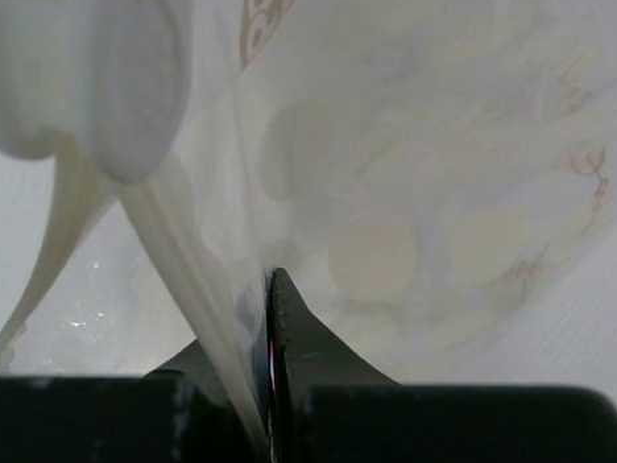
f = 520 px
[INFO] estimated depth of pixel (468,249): 323 mm
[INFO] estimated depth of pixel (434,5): 273 mm
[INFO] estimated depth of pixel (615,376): 338 mm
